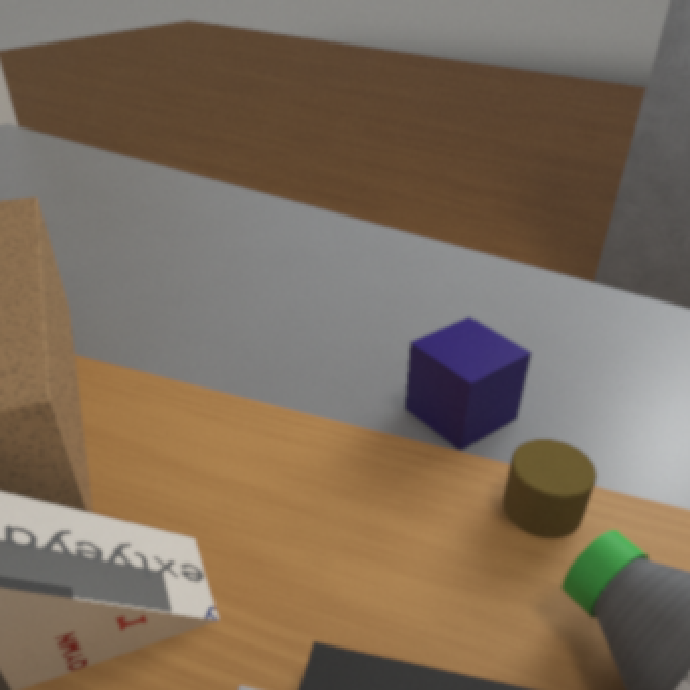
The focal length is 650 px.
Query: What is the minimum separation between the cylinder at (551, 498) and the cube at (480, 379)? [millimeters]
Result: approximately 32 mm
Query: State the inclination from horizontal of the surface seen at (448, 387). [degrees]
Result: approximately 90 deg
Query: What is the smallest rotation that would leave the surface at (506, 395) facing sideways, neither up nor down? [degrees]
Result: approximately 0 deg
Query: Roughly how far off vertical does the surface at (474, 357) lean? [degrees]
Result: approximately 90 deg
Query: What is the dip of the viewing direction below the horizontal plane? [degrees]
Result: approximately 33 deg
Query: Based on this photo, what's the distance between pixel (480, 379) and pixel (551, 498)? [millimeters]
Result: approximately 65 mm
